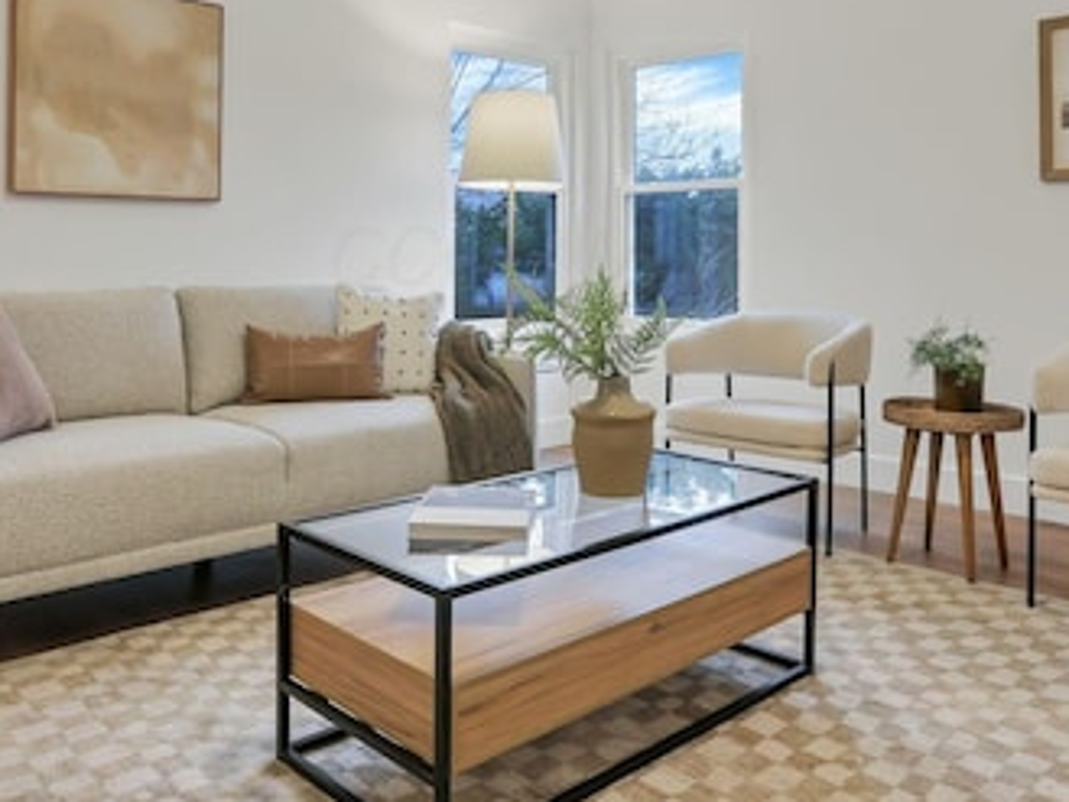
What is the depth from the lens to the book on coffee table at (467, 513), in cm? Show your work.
Opposite edges: (409, 517), (535, 514)
True span across the line of sight ≈ 25.7 cm
Apparent span = √((535 - 409)² + (517 - 514)²) = 126 px
Focal length ≈ 1050 px
Distance from the camera = focal length × true span / apparent span = 1050 × 25.7 / 126 = 214.2 cm
